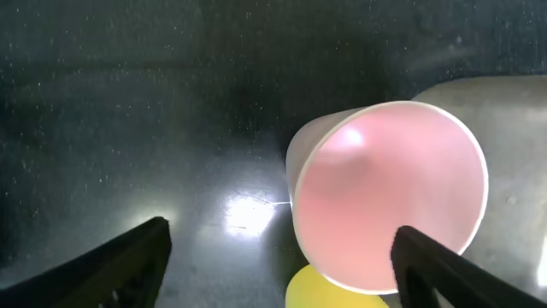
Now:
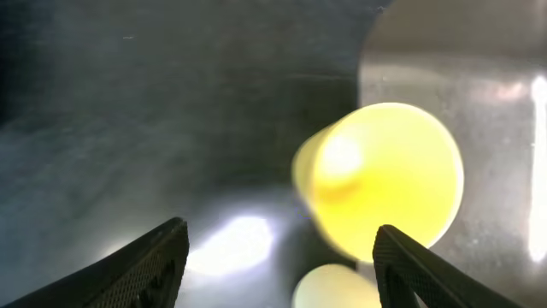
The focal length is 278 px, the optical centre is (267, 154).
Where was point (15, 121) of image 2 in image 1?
out of view
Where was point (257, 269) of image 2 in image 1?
out of view
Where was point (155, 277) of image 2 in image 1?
on the gripper
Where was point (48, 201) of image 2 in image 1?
out of view
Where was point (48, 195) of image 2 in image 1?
out of view
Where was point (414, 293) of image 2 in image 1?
on the gripper
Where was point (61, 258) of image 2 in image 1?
out of view
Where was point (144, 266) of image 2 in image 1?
on the gripper
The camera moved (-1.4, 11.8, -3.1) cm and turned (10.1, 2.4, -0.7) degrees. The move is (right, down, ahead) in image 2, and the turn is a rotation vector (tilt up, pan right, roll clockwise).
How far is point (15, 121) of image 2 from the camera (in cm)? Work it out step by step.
Match in image 1: out of view, so can't triangulate
Depth ≈ 18.3 cm
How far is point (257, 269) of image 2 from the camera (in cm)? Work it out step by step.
Match in image 1: out of view, so can't triangulate
Depth ≈ 20.7 cm
